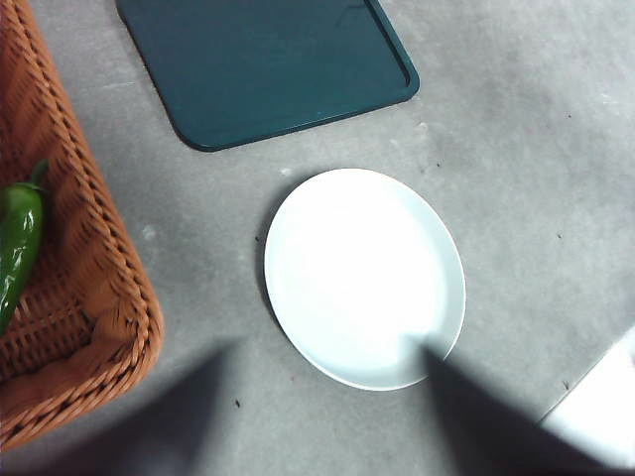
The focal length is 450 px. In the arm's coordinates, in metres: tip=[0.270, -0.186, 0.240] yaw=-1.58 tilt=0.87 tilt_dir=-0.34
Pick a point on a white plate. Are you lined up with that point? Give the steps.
White plate: at (362, 279)
Going straight down, the gripper lands at: (210, 414)
Gap right in the image ≈ 0.115 m
Gap up in the image ≈ 0.109 m
Image right, in the arm's axes = (cos(yaw), sin(yaw)) = (cos(-1.58), sin(-1.58)) = (-0.009, -1.000)
Image up, in the arm's axes = (-sin(yaw), cos(yaw)) = (1.000, -0.009)
Move = gap right · image right + gap up · image up = 0.115 · (-0.009, -1.000) + 0.109 · (1.000, -0.009) = (0.108, -0.116) m
Target = tip + move = (0.270, -0.186) + (0.108, -0.116) = (0.378, -0.302) m
Distance to move = √(0.108² + (-0.116)²) = 0.158 m
Lined up (within 0.02 m)? 0.158 ≥ 0.02, so no
